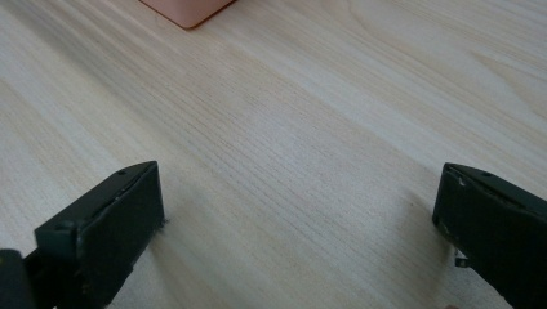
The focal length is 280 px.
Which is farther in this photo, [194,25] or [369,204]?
[194,25]

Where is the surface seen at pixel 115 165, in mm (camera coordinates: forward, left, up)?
(136, 77, -5)

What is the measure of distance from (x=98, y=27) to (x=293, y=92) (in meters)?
0.140

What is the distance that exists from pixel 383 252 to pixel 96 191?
10.6cm

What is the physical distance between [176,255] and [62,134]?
9.2 centimetres

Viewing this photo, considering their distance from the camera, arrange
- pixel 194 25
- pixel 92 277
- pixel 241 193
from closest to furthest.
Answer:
pixel 92 277, pixel 241 193, pixel 194 25

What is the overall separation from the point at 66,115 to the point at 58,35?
0.070 meters

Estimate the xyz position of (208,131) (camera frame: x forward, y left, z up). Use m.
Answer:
(0.145, 0.033, 0.011)

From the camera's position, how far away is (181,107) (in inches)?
6.01

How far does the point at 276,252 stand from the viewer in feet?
0.382

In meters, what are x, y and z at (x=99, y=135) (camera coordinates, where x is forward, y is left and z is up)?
(0.144, 0.089, 0.010)

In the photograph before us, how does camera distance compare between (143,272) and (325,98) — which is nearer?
(143,272)

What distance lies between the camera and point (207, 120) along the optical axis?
0.148m

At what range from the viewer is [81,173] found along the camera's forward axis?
134mm

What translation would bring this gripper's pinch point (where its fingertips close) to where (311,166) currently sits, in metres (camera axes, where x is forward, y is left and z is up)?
(0.023, -0.010, 0.001)

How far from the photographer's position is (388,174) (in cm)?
13.3

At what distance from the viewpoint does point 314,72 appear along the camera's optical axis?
0.165 m

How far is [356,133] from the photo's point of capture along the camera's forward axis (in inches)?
5.68

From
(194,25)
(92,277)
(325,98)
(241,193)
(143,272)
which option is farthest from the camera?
(194,25)

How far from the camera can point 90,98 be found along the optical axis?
0.156 meters

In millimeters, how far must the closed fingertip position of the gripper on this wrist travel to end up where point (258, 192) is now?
25

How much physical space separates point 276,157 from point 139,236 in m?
0.073

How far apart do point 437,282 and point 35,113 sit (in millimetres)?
212

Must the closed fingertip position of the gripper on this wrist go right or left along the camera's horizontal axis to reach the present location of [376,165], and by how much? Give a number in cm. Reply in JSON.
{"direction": "right", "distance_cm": 4.1}

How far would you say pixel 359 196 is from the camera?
0.128m

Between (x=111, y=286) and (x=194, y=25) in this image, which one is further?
(x=194, y=25)

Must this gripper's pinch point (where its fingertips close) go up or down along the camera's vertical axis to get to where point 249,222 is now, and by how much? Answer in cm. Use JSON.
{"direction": "down", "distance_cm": 2.3}
